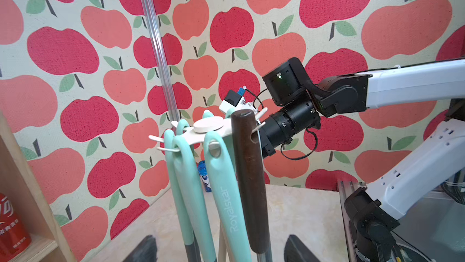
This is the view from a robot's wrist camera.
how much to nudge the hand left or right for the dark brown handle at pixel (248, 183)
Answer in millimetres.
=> Right by 20 mm.
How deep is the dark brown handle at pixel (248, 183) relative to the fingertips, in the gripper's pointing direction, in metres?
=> Around 0.044 m.
